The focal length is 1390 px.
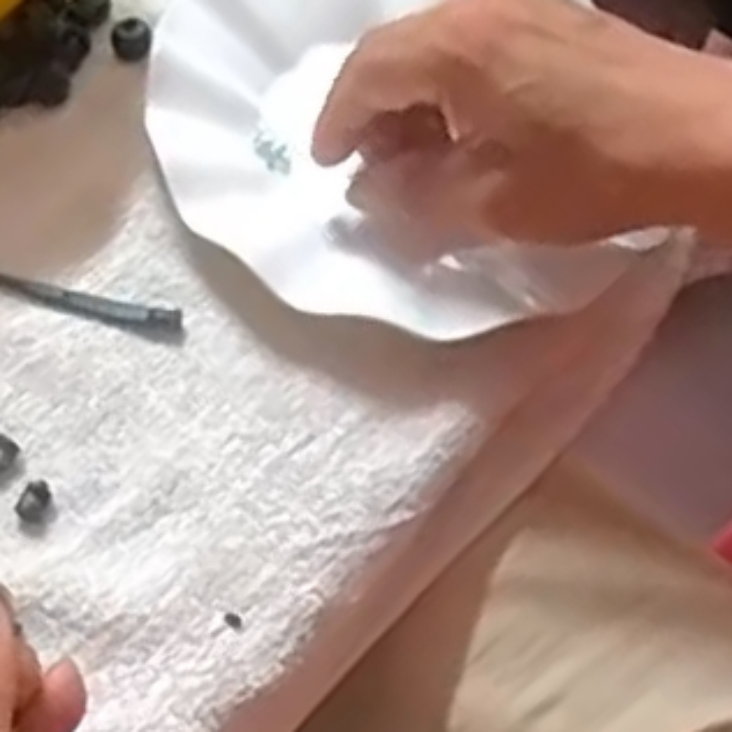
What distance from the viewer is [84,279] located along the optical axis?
0.472 m

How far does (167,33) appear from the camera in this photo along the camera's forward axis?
0.506 m

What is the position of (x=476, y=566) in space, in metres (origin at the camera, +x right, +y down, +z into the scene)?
(0.038, 0.071, 0.512)

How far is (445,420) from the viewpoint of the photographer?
465mm

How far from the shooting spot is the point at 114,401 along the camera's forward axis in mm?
448

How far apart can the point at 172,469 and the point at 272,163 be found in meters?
0.127

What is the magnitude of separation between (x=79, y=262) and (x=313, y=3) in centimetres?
14.7

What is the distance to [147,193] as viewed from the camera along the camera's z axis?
0.488m

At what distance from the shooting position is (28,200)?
19.37 inches

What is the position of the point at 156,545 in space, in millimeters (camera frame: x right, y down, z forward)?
(-64, 55, 423)

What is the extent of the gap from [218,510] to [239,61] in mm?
181

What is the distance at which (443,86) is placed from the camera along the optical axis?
0.424 metres

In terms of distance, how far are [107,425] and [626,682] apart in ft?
0.615

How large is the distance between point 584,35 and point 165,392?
6.71 inches

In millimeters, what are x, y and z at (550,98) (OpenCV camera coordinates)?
(52, -78, 414)

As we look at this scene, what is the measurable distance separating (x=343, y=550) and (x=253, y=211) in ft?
0.413

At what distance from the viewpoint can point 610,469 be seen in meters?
0.737

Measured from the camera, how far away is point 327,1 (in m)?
0.543
